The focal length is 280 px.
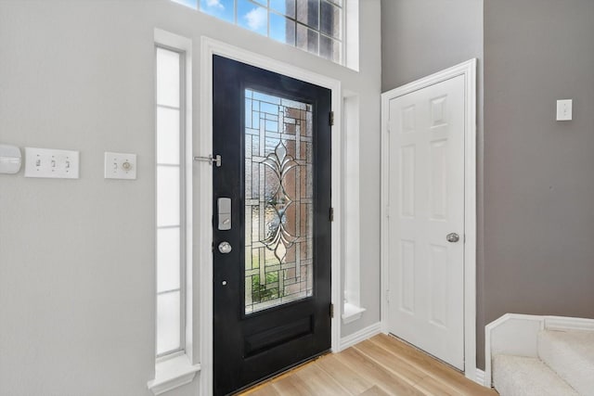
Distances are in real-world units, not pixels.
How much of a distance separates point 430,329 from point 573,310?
0.84 m

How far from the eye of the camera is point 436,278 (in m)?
2.03

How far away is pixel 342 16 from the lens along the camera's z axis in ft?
7.57

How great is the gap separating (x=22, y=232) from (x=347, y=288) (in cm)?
205

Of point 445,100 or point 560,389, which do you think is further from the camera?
point 445,100

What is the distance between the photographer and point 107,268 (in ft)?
4.19

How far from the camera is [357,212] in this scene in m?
2.27

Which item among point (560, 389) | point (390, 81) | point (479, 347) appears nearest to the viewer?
point (560, 389)

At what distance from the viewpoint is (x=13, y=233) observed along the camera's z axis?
3.58 feet

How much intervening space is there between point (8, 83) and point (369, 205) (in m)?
2.18

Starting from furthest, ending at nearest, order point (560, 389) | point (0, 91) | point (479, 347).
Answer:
point (479, 347) > point (560, 389) > point (0, 91)

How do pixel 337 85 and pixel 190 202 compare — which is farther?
pixel 337 85

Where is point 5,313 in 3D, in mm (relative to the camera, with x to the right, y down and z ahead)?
(-1115, 443, 1077)

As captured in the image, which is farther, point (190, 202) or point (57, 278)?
point (190, 202)

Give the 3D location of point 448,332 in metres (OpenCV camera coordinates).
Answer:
(1.04, 0.92, 1.93)

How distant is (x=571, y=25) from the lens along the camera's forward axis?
1729 mm

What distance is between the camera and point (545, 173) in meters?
1.75

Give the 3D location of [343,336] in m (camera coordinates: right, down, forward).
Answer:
(0.36, 1.07, 2.17)

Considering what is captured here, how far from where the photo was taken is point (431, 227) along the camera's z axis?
2.06 meters

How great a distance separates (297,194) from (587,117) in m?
1.84

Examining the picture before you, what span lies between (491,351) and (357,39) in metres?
2.39

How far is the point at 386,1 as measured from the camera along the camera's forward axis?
238 cm

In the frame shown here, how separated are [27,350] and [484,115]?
101 inches
